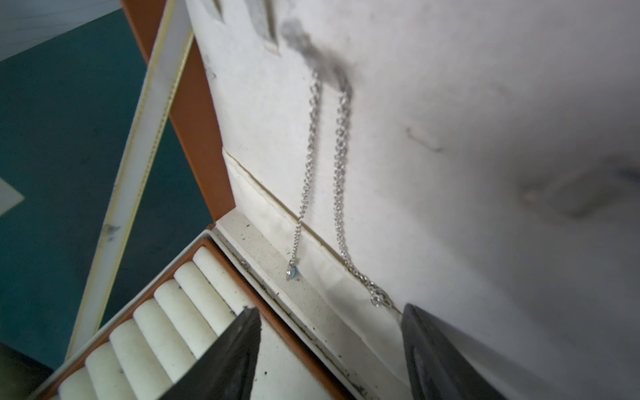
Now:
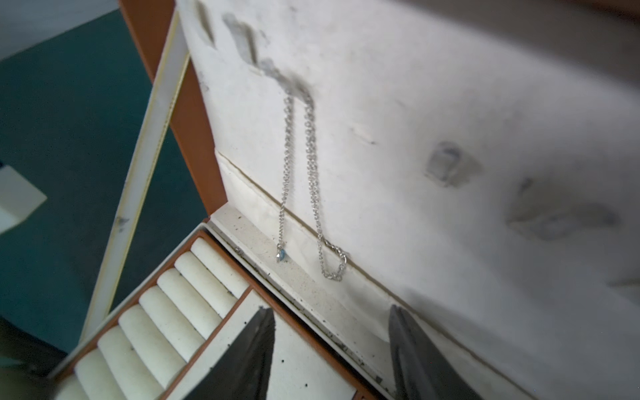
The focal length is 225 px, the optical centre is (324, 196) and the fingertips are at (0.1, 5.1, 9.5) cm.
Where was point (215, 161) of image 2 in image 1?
[222, 162]
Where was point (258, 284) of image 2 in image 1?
[264, 305]
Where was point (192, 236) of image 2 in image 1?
[194, 245]
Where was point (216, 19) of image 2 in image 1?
out of view
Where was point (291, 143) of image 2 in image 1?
[315, 145]
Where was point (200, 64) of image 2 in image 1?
[205, 45]
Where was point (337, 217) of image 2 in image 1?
[366, 240]
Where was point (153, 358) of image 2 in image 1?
[143, 385]
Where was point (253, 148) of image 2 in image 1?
[267, 149]
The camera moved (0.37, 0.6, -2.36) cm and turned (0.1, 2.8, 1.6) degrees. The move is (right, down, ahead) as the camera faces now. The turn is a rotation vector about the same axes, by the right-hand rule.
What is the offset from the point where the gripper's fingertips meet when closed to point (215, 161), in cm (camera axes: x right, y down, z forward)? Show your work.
Match in image 1: (222, 162)
Lens distortion: small
Corrected for the turn = (222, 162) rotated by (-0.1, -2.8, -1.6) degrees = (208, 165)
Parallax in x = 208 - 215 = -7 px, too small to triangulate
Depth by eye ≈ 16.1 cm
Right of the camera ≈ -7.8 cm
Down from the camera ≈ -2.3 cm
From the fingertips = (right, down, depth) - fingertips = (-7.8, -2.3, 16.1) - (0.1, 5.1, 9.5) = (-7.9, -7.4, 6.6) cm
Is that point where the fingertips would close? no
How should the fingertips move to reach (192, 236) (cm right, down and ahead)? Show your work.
Match in image 1: (194, 245)
Lens distortion: small
Corrected for the turn = (194, 245) rotated by (-0.1, -2.8, -1.6) degrees = (180, 251)
Parallax in y = 251 - 236 = 15 px
Pixels from centre = 251 - 196 = 55 px
Depth = (focal length * move down - pixels from centre * move ahead) / parallax = (225 * 0.6 - 55 * (-2.36)) / 15 = (135 - (-129.8)) / 15 = 264.8 / 15 = 17.7 cm
Right of the camera = (x - centre x) * depth / focal length = (192 - 324) * 17.7 / 225 = -10.4 cm
Down from the camera = (y - centre y) * depth / focal length = (236 - 196) * 17.7 / 225 = 3.1 cm
From the fingertips = (right, down, depth) - fingertips = (-10.4, 3.1, 17.7) - (0.1, 5.1, 9.5) = (-10.5, -2.0, 8.2) cm
Is that point where the fingertips would close? no
